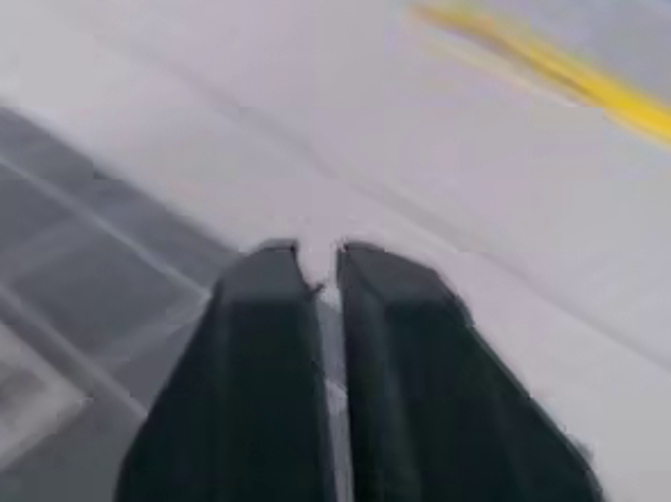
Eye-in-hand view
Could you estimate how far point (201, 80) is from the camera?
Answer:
About 37.1 cm from the camera.
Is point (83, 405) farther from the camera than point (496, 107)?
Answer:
No
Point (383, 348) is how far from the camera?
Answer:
Roughly 7.3 cm from the viewpoint.
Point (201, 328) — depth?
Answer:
The camera is 7.9 cm from point (201, 328).
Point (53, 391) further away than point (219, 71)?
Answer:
No
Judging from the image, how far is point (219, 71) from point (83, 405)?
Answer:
Just about 20.9 cm.
